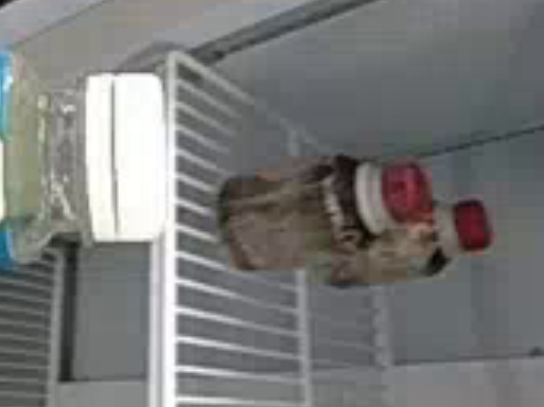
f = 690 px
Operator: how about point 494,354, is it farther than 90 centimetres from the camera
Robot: no
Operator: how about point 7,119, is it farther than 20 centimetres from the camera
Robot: no
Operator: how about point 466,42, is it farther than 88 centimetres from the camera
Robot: no
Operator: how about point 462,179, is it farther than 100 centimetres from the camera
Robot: no
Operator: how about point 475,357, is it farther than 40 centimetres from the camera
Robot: yes
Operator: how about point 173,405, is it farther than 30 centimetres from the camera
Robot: yes
